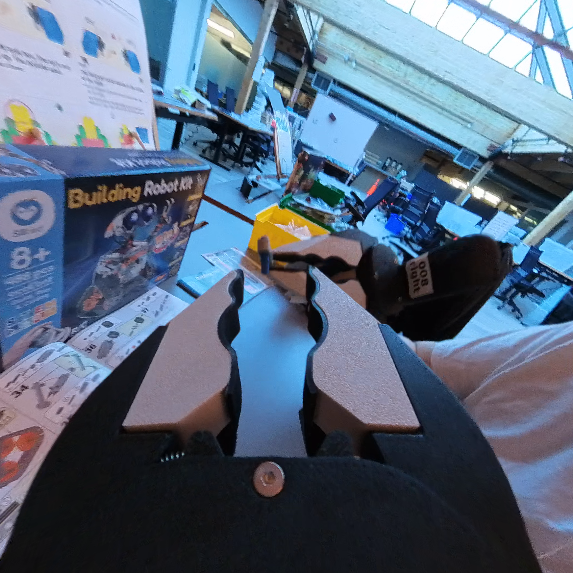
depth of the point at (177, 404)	0.07 m
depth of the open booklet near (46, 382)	0.27 m
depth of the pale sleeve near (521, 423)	0.32 m
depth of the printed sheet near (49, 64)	0.29 m
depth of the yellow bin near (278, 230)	0.73 m
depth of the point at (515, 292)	4.74 m
